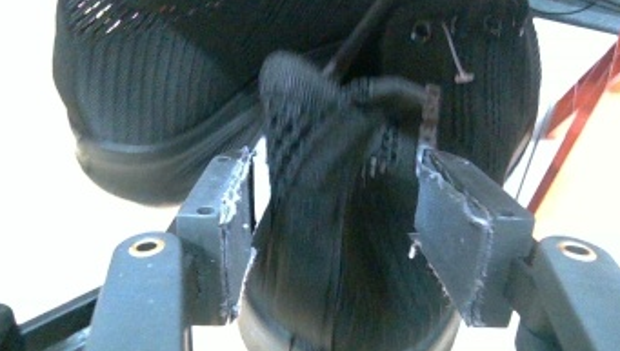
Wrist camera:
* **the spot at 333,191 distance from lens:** 10.8 cm.
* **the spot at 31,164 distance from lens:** 24.0 cm.
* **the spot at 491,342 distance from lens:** 17.1 cm.
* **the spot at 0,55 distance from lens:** 31.3 cm.
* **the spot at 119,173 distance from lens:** 18.1 cm.
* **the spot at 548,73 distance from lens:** 27.2 cm.
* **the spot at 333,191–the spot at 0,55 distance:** 34.4 cm.
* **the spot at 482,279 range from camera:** 7.7 cm.
